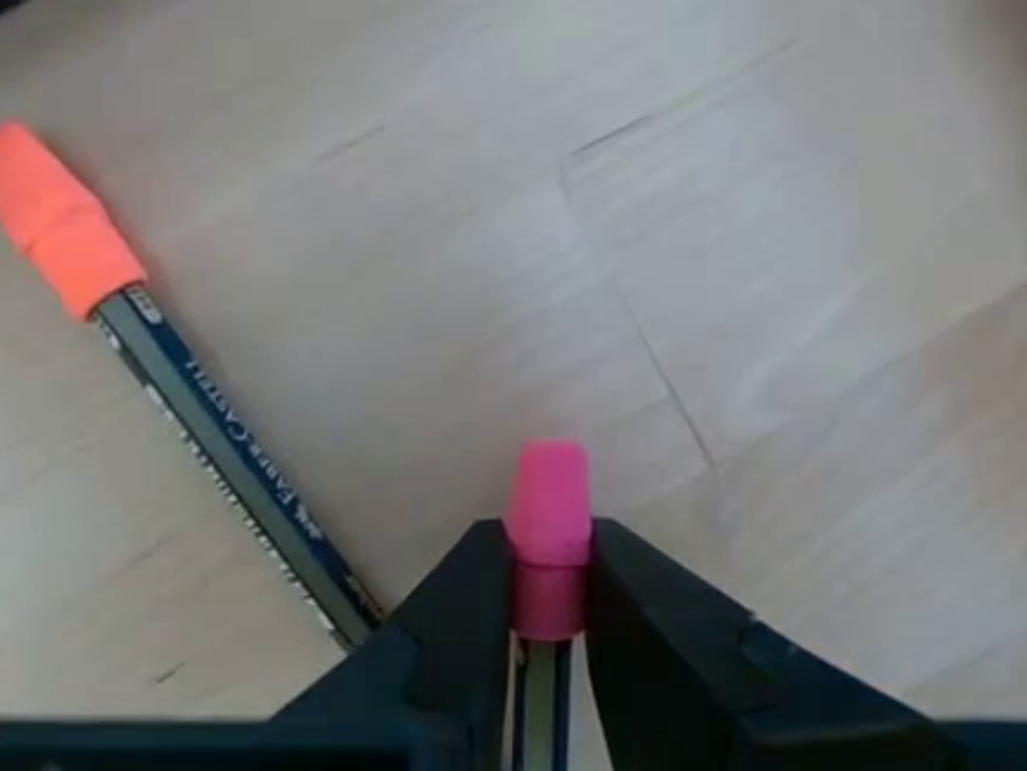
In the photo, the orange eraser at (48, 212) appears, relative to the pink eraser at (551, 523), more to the left.
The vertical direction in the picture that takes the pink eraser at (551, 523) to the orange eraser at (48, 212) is up.
